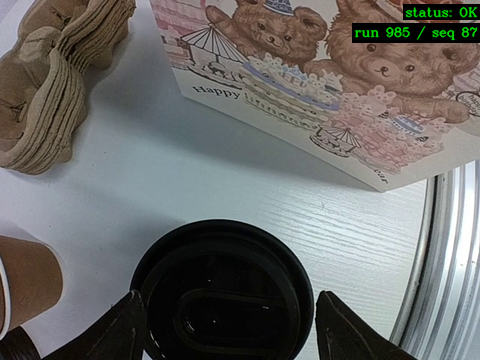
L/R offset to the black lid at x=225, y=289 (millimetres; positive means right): -3
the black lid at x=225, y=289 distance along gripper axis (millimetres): 16
